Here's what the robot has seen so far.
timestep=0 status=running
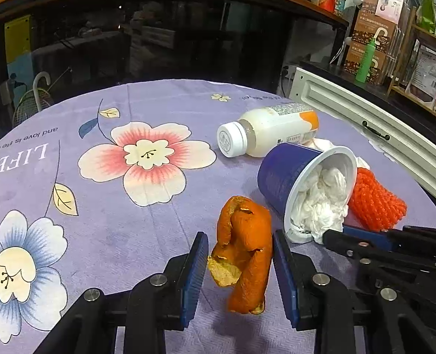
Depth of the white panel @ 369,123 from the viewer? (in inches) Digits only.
25

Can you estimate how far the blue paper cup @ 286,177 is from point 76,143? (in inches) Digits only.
11

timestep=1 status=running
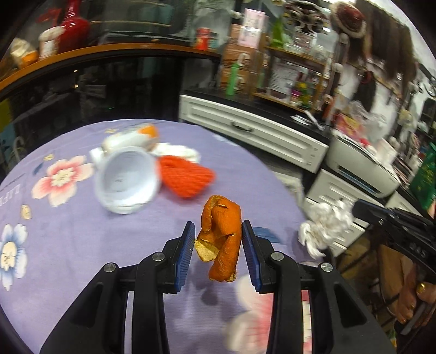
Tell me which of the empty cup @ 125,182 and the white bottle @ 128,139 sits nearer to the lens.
empty cup

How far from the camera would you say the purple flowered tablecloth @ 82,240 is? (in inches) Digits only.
6

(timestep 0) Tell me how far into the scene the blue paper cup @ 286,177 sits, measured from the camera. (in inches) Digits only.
7

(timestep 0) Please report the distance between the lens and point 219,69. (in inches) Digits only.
58

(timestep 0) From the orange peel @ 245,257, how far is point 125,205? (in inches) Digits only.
6

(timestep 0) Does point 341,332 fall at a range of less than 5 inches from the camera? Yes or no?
Yes.

